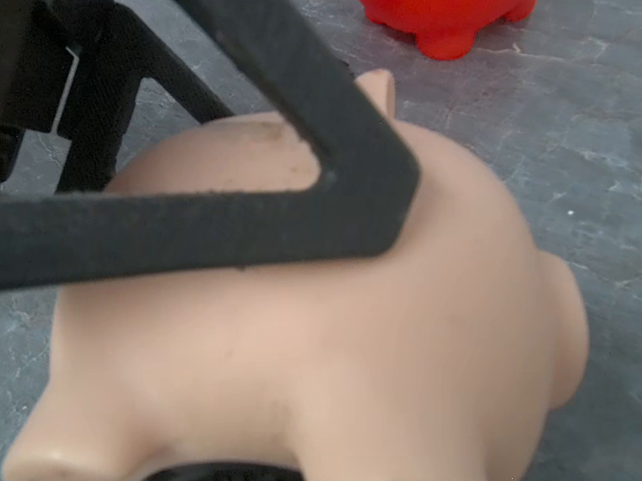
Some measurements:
Q1. Depth estimate for the surface at column 22, row 213, please. In centimeters, please. Digits only.
A1. 4.6

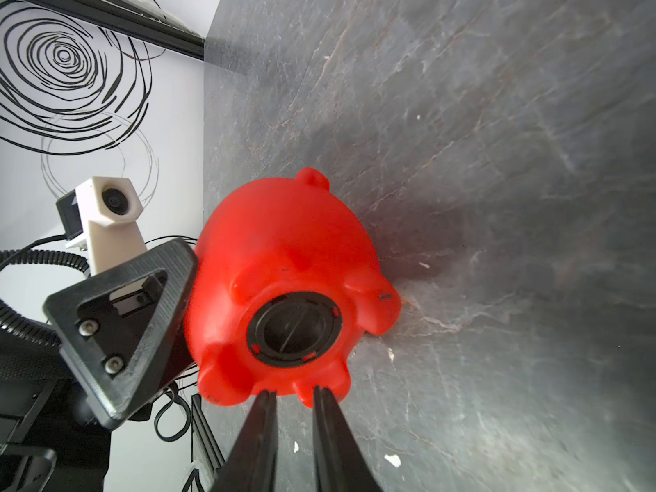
Q2. Depth estimate for the surface at column 471, row 277, please. In centimeters, please. Digits only.
A2. 13.0

